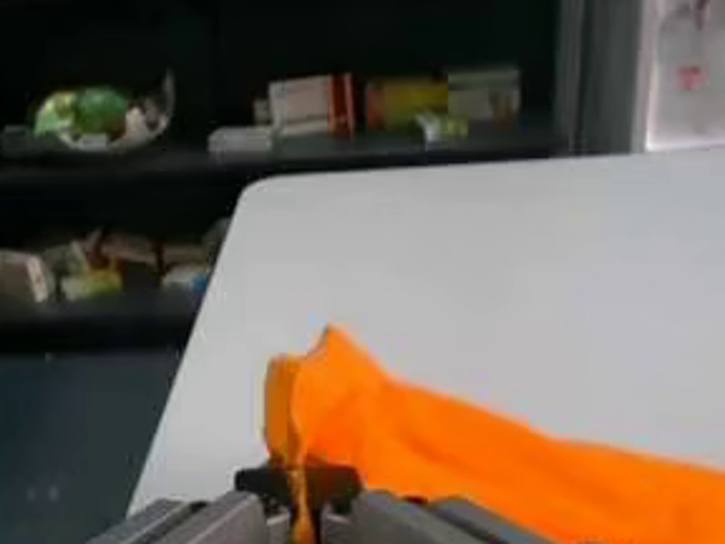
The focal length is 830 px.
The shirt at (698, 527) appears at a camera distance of 0.30 m.
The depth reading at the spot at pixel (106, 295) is 1.91 m.
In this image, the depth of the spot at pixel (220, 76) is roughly 1.83 m.
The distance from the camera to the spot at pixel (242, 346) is 0.43 m.
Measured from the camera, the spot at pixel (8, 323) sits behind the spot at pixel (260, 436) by 1.46 m.
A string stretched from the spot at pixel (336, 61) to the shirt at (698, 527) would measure 1.62 m.
